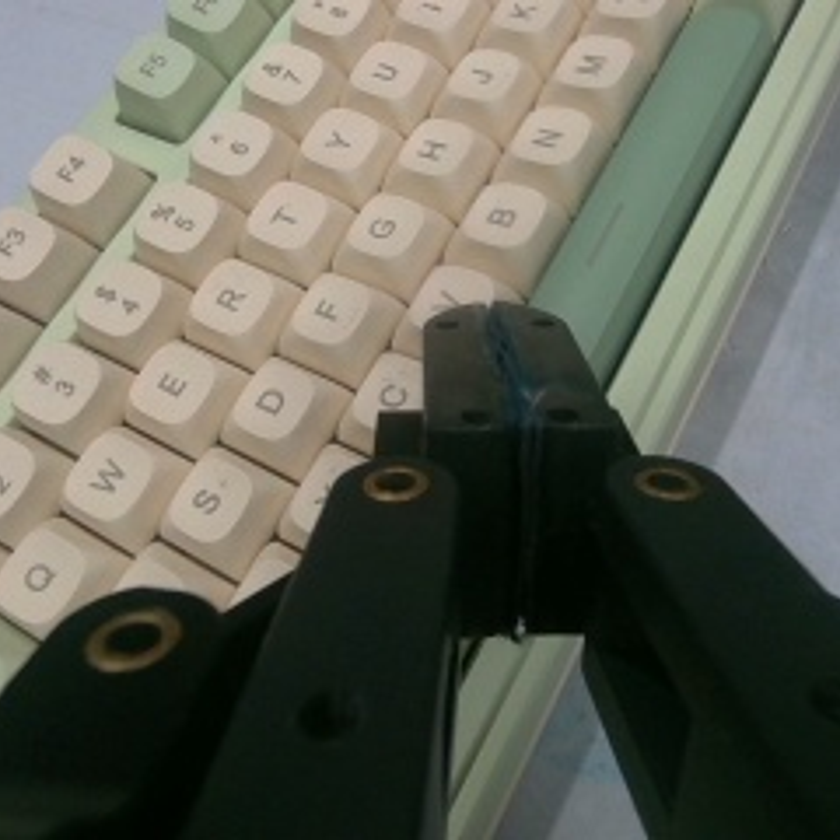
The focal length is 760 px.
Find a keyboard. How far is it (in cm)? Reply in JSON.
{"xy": [348, 166], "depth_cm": 14.4}
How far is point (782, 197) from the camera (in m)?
0.143
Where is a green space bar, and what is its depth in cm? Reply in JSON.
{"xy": [631, 225], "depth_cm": 12.8}
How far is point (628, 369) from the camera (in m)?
0.125
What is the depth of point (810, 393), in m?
0.139
